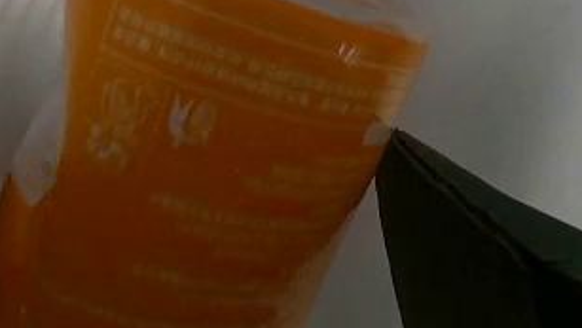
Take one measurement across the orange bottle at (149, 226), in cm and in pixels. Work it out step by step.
Real size ≈ 5.4 cm
Opposite edges: (4, 188), (324, 273)
Apparent size = sqrt((324 - 4)^2 + (273 - 188)^2) = 331 px
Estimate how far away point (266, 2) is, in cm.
9.7
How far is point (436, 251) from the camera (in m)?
0.115
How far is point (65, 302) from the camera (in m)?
0.110
